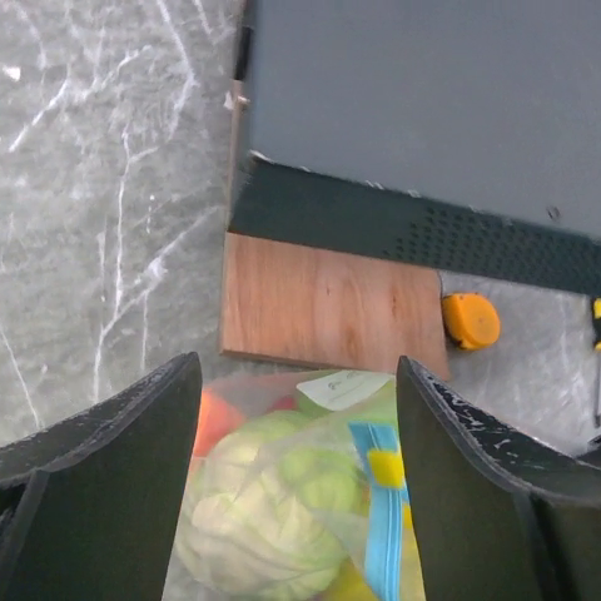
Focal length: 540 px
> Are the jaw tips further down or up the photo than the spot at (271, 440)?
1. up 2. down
1
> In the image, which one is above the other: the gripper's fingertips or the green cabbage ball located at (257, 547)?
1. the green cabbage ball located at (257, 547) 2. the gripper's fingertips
2
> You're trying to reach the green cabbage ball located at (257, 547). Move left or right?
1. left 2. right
1
